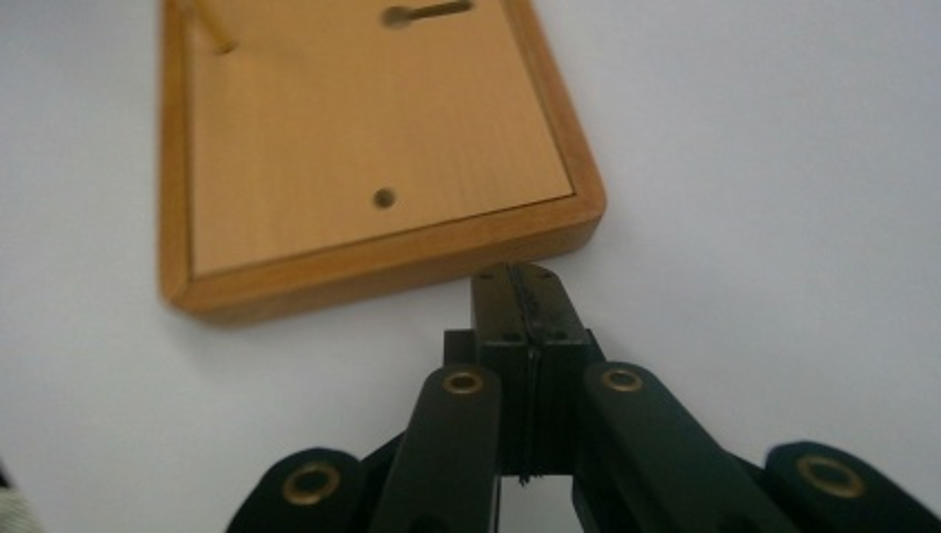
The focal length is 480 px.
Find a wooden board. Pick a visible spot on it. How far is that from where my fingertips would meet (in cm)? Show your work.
Where the fingertips would meet: at (507, 294), depth ≈ 11.2 cm
Wooden board: at (378, 165), depth ≈ 14.2 cm
Ahead = object depth - fingertip depth = 14.2 - 11.2 = 3.0 cm
Right of the fingertips ≈ -3.6 cm
Down from the fingertips ≈ -3.6 cm
Distance = sqrt(ahead^2 + right^2 + down^2) = sqrt(3.0^2 + (-3.6)^2 + (-3.6)^2) = 5.9 cm
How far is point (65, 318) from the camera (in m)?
0.14
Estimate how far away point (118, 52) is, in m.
0.18
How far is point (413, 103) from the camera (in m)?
0.15
